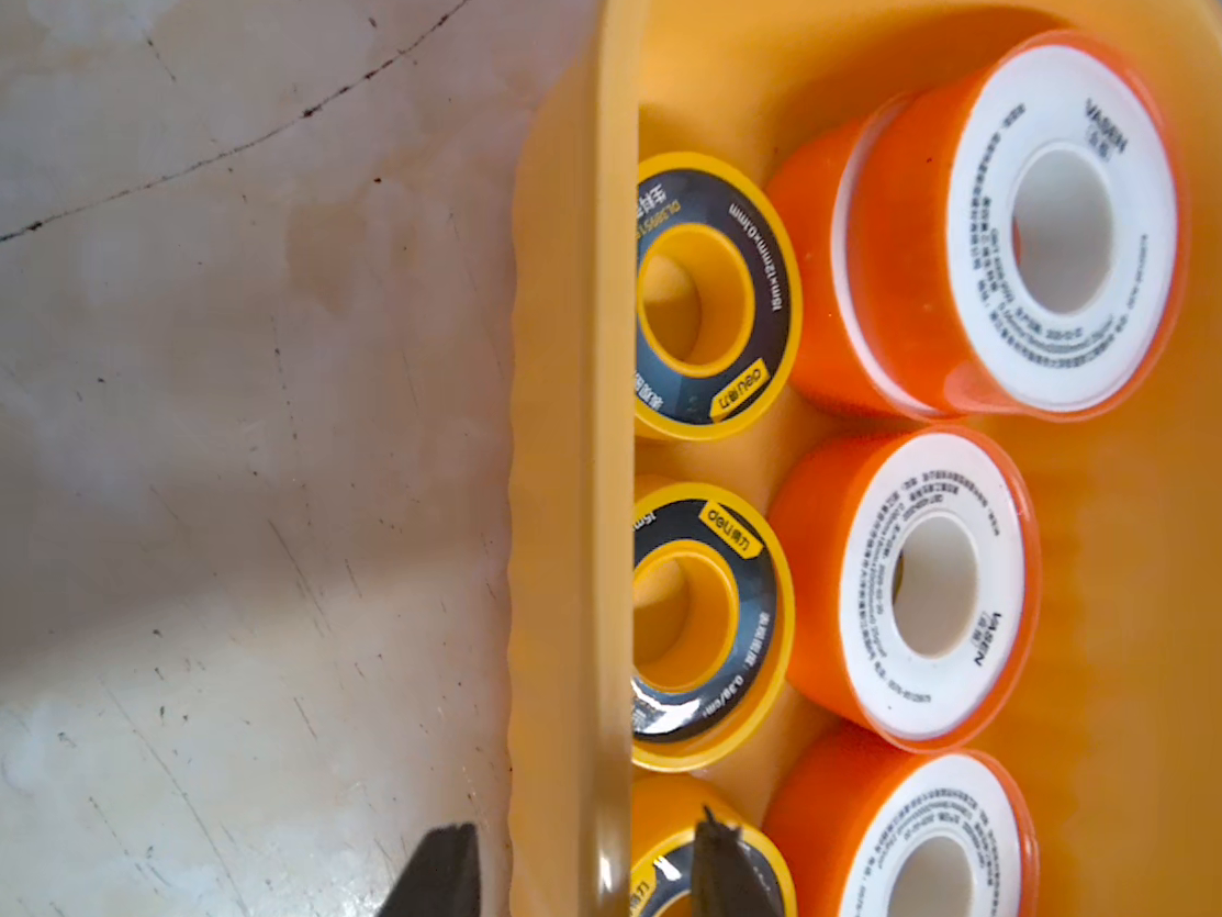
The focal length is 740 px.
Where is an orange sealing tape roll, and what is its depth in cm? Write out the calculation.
Location: (900, 514)
Endpoints: (894, 435), (931, 749)
Apparent size = sqrt((931 - 894)**2 + (749 - 435)**2) = 316 px
Actual size ~ 6.9 cm
Depth = focal length * actual size / apparent size = 740 * 6.9 / 316 = 16.2 cm
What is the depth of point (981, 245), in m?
0.142
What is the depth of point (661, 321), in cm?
15.5
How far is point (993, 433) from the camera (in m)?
0.196
